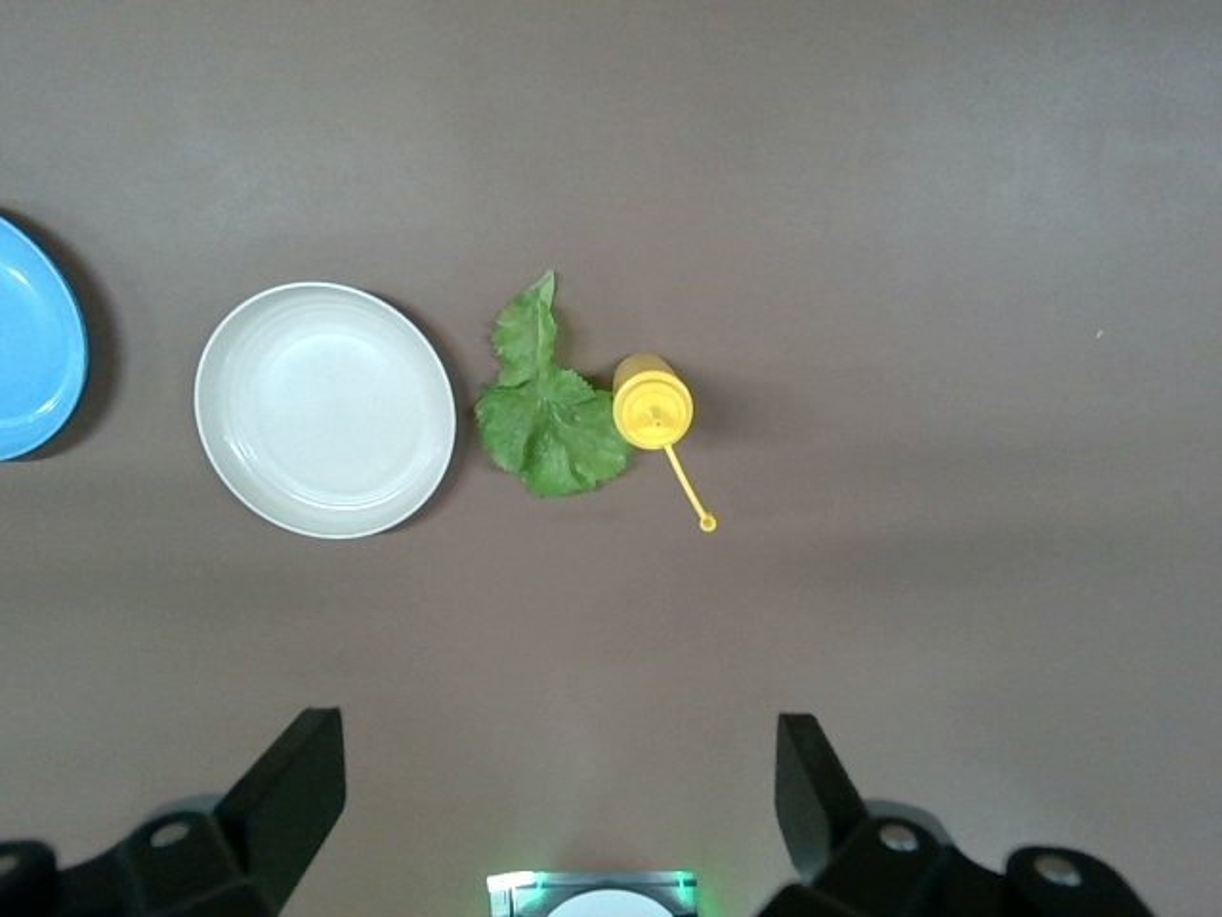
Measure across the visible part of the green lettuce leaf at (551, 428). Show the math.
Actual span ≈ 14.6 cm
Edge pixels: (498, 319), (582, 491)
Span in the image = sqrt((582 - 498)^2 + (491 - 319)^2) = 191 px
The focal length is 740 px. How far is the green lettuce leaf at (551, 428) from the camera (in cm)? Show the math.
Distance from the camera = focal length * actual span / span in the image = 740 * 14.6 / 191 = 56.6 cm
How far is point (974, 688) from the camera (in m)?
0.639
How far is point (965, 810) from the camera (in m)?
0.668
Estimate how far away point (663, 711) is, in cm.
64.5
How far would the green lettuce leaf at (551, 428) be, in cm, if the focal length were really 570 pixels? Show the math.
Distance from the camera = focal length * actual span / span in the image = 570 * 14.6 / 191 = 43.6 cm
